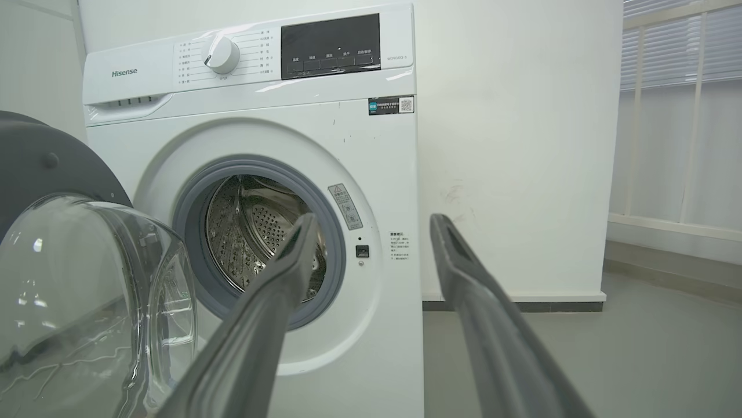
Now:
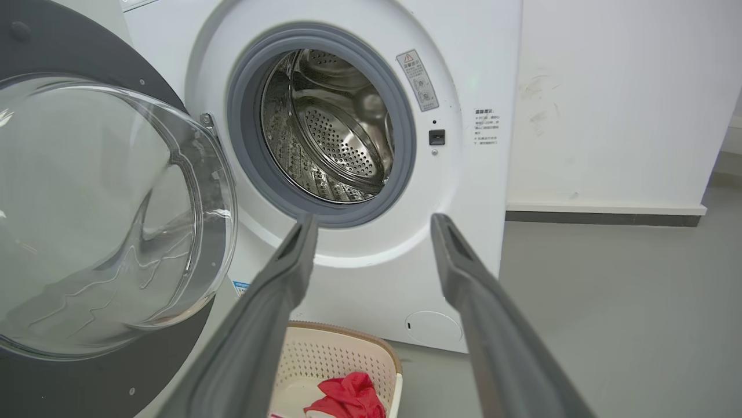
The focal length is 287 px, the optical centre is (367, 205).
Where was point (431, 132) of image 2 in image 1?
[357, 247]
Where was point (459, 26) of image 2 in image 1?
[374, 173]
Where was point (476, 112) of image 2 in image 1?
[391, 234]
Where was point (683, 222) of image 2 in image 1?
[590, 308]
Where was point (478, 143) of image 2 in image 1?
[394, 258]
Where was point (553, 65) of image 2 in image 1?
[466, 178]
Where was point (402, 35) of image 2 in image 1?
[332, 173]
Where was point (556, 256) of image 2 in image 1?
hidden
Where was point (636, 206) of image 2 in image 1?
[548, 294]
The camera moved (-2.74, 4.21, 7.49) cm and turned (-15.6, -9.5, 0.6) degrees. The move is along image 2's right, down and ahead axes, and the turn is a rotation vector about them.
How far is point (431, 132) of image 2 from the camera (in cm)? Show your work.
Same point in image 1: (357, 247)
Lens distortion: small
Corrected for the turn = (357, 247) rotated by (15.6, 9.5, -0.6) degrees = (405, 168)
Parallax in y = 168 - 132 = 36 px
Pixels from centre = 168 - 205 = -37 px
Depth = (focal length × move down - pixels from centre × move ahead) / parallax = (287 × 4.21 - (-37) × 7.49) / 36 = (1208.27 - (-277.13)) / 36 = 1485.4 / 36 = 41.3 cm
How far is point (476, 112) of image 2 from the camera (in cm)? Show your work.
Same point in image 1: (391, 234)
Lens distortion: small
Corrected for the turn = (391, 234) rotated by (15.6, 9.5, -0.6) degrees = (441, 154)
Parallax in y = 154 - 112 = 42 px
Pixels from centre = 154 - 205 = -51 px
Depth = (focal length × move down - pixels from centre × move ahead) / parallax = (287 × 4.21 - (-51) × 7.49) / 42 = (1208.27 - (-381.99)) / 42 = 1590.26 / 42 = 37.9 cm
